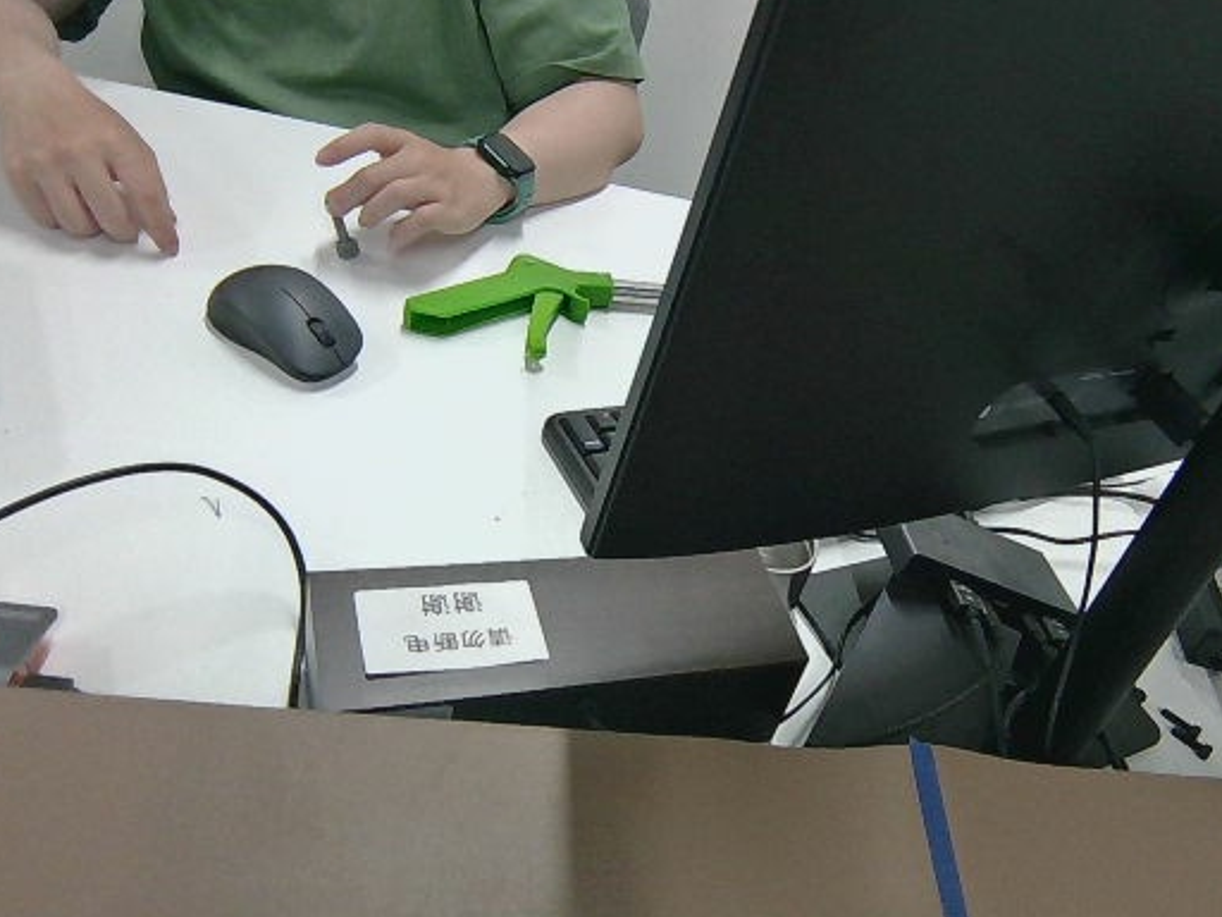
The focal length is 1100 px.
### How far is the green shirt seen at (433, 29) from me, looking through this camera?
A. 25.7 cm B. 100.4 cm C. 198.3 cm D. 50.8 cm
B

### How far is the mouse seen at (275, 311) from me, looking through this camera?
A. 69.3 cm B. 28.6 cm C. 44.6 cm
A

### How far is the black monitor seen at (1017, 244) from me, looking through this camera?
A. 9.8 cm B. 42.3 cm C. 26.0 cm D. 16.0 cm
B

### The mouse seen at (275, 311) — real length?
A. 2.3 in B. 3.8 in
B

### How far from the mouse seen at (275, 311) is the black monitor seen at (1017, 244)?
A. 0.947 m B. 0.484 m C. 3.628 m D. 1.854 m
B

